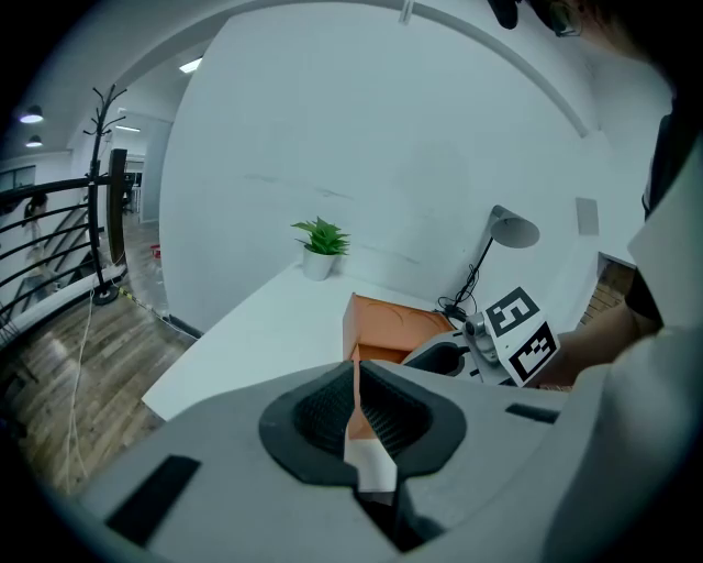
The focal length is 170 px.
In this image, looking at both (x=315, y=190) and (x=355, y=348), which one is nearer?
(x=355, y=348)

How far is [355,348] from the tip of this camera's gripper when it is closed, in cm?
14.7

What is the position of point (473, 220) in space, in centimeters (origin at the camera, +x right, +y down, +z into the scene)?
(48.7, -24.0, 56.2)

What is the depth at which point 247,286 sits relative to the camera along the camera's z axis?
71.9cm

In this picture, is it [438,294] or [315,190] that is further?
[438,294]

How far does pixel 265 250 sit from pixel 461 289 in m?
0.852

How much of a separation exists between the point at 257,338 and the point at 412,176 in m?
0.667

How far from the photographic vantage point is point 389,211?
0.576 meters

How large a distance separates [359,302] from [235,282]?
0.692 m

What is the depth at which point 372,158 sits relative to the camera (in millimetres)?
510

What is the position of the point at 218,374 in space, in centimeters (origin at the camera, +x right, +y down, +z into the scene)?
(-19.6, 13.7, 18.2)

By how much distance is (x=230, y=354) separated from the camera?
21.9 centimetres

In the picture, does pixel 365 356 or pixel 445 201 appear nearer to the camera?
pixel 365 356

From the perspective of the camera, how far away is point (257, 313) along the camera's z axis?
0.325 metres

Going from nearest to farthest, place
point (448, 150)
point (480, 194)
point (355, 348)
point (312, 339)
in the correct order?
point (355, 348) → point (312, 339) → point (448, 150) → point (480, 194)

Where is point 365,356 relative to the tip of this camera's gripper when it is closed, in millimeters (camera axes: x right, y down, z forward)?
(13, 80, 162)

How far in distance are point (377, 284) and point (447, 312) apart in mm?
308

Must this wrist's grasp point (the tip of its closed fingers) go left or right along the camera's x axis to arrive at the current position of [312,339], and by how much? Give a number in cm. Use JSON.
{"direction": "left", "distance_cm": 8.9}

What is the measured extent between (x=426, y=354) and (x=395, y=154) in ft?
2.044

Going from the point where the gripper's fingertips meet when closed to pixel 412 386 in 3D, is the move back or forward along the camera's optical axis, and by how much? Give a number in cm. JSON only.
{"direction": "back", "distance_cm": 4.2}

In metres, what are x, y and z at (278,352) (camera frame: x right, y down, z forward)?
(-0.130, 0.126, 0.261)

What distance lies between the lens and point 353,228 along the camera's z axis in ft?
1.986

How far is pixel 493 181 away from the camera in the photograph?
0.495m

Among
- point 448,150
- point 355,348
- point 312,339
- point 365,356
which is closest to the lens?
point 355,348

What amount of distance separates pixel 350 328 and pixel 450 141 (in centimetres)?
73.0

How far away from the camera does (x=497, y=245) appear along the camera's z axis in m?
0.585

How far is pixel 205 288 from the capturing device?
0.741 m
